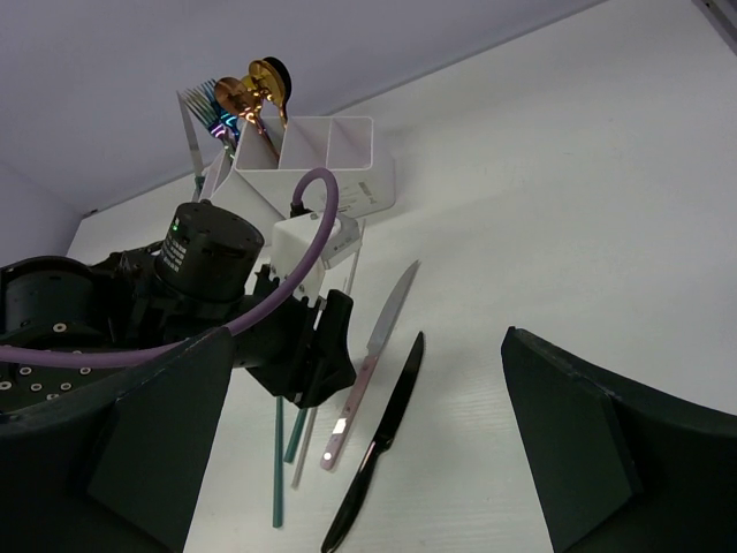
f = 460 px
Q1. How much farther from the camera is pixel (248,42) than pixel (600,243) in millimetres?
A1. 244 mm.

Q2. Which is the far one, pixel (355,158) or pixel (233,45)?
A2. Pixel (233,45).

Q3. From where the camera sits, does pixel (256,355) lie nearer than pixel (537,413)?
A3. Nope.

